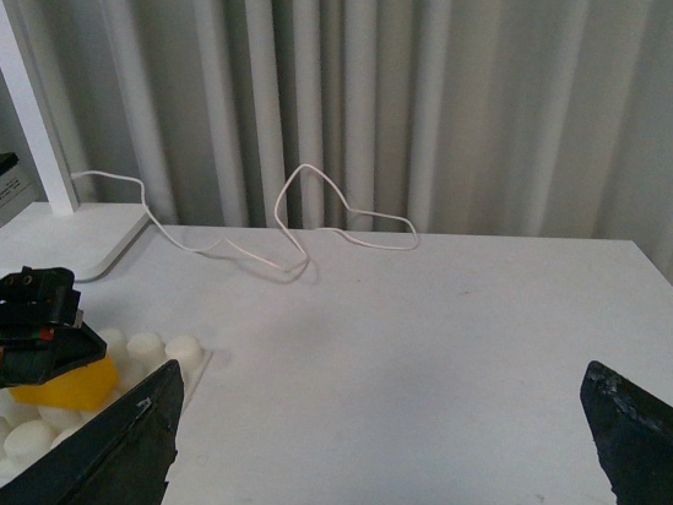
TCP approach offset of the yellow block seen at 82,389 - 152 mm.
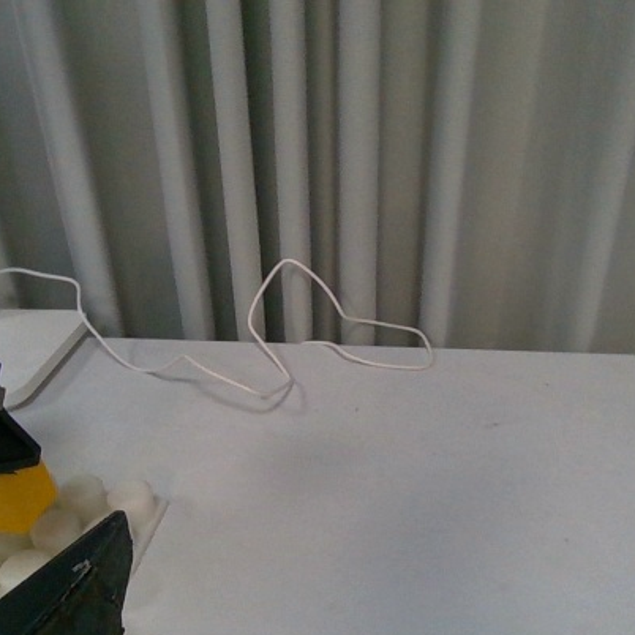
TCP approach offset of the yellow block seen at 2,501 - 164 mm.
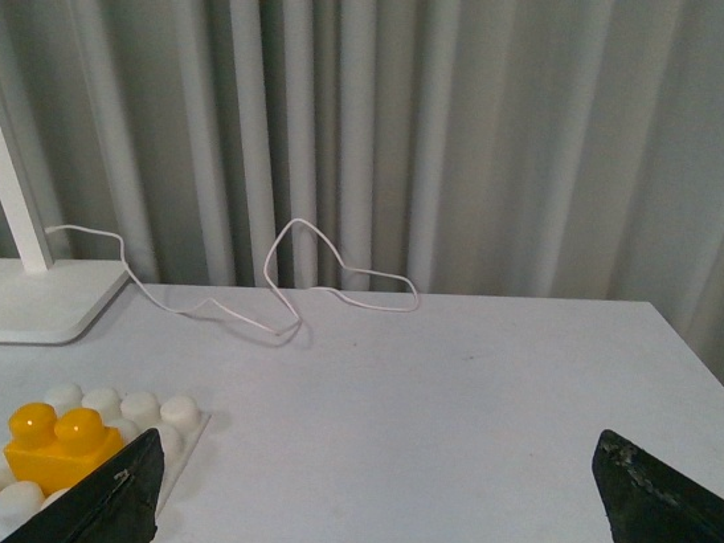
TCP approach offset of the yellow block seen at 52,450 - 156 mm.
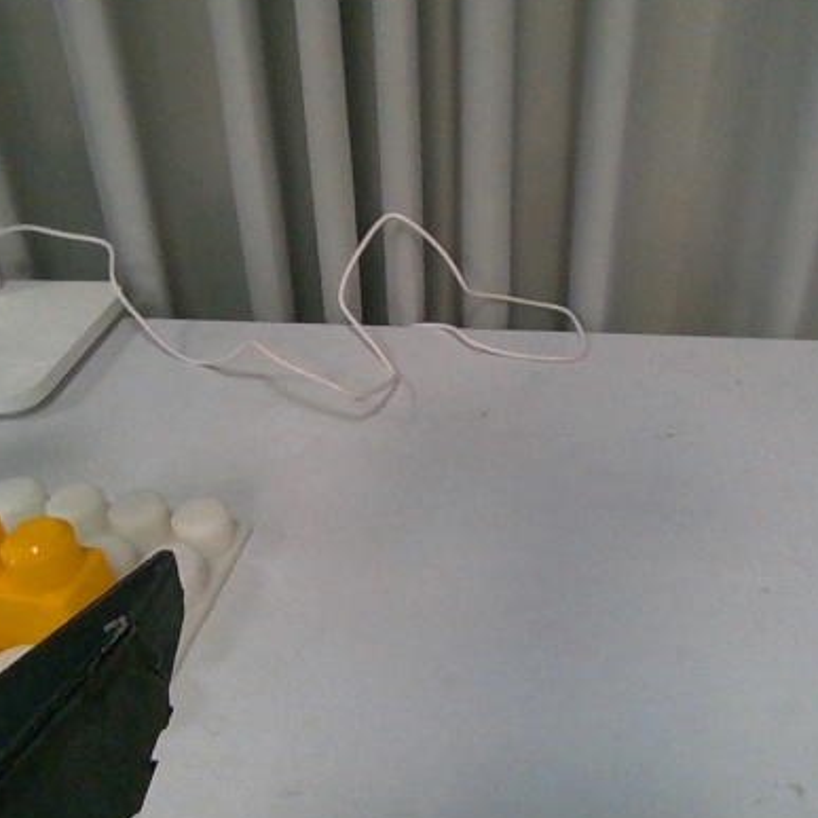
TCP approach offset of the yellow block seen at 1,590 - 152 mm.
